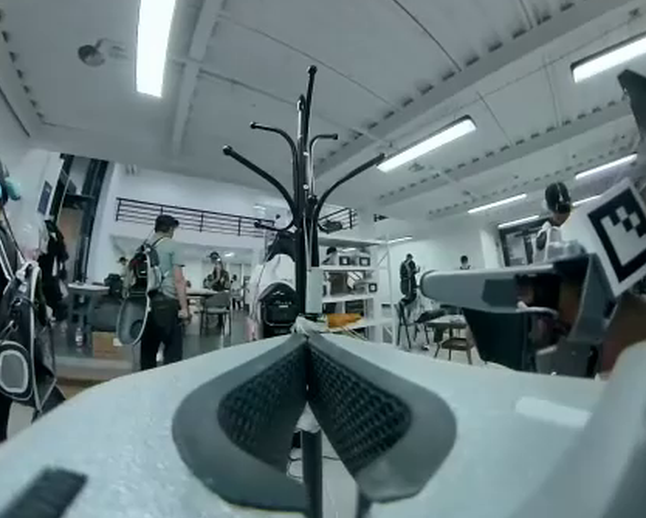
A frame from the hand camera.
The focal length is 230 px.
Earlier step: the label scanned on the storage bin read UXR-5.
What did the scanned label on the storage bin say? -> The storage bin's label read UXR-5.
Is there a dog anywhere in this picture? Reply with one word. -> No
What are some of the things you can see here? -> Coat stand, bags, people, chairs, tables, shelves, ceiling lights, gripper fingers
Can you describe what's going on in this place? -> A gripper with two dark textured fingers is in the foreground of a bright, open indoor space with long ceiling lights. A black coat stand rises in the middle, with bags hanging nearby. Several people are in the background among tables, chairs and white shelves.
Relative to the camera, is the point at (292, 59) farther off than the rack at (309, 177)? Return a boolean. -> true
